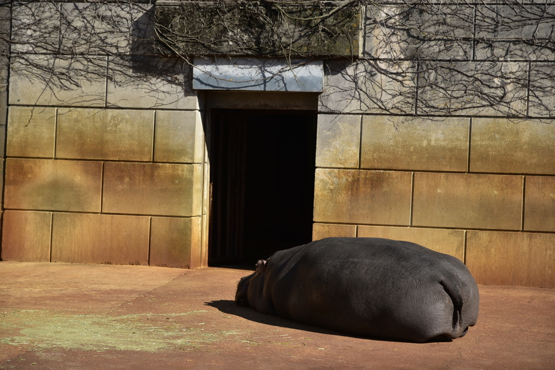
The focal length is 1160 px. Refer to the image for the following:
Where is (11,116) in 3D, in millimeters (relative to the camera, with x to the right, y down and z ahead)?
(-3684, -954, 16141)

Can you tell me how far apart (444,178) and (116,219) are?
14.7 feet

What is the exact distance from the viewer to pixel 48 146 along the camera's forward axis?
16.1 meters

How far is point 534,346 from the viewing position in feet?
29.3

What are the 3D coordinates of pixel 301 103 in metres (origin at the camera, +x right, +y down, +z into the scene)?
(0.32, -1.11, 15.85)

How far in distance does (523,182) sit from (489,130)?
2.54 ft

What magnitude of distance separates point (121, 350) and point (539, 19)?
28.2 feet

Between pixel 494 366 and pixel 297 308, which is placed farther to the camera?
pixel 297 308

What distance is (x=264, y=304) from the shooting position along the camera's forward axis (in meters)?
10.6

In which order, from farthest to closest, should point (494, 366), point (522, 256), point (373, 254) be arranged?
point (522, 256) > point (373, 254) > point (494, 366)

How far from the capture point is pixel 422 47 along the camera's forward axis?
14984 millimetres

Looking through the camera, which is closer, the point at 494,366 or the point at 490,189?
the point at 494,366

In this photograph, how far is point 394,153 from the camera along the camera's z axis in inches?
593

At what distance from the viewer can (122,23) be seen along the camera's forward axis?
52.0ft

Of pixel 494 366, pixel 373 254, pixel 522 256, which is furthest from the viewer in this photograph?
pixel 522 256

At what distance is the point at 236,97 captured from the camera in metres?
16.0

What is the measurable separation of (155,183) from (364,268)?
719 centimetres

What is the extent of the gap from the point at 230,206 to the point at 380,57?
4.04 metres

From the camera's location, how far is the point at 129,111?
1586 centimetres

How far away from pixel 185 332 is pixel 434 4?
729 cm

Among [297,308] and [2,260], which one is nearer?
[297,308]

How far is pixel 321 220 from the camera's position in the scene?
605 inches

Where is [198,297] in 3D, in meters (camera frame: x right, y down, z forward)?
(-0.83, 1.17, 12.19)
